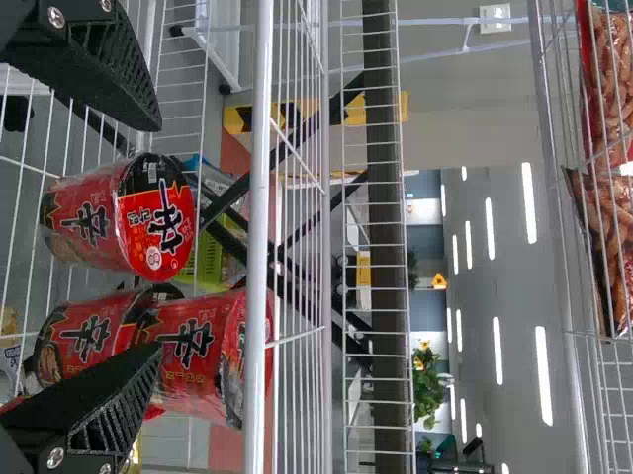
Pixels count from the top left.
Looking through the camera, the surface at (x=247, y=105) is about 1.74 m away.
